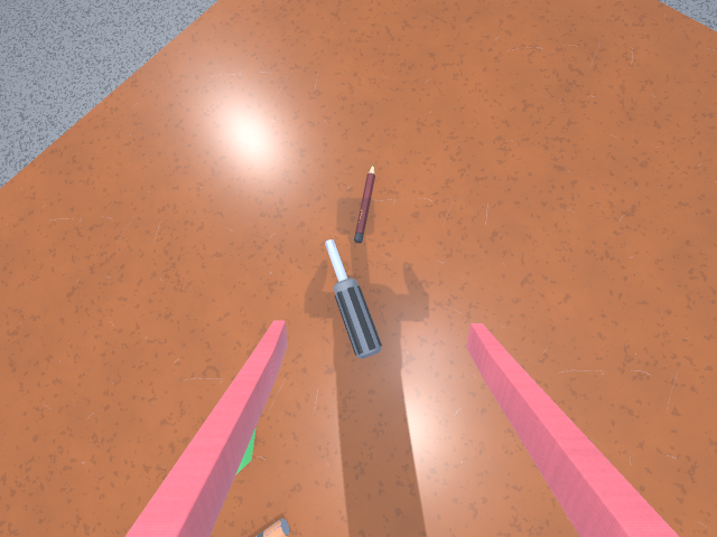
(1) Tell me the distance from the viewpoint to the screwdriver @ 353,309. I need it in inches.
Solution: I'd say 11.9 in.
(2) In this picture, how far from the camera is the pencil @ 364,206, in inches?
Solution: It's about 13.5 in away.
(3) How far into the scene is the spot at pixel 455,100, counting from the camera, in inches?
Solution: About 14.7 in.
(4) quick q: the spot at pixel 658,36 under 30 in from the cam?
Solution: Yes
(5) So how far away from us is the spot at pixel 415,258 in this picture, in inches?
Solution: Around 13.2 in.
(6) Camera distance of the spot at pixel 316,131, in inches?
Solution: 14.9 in or so.
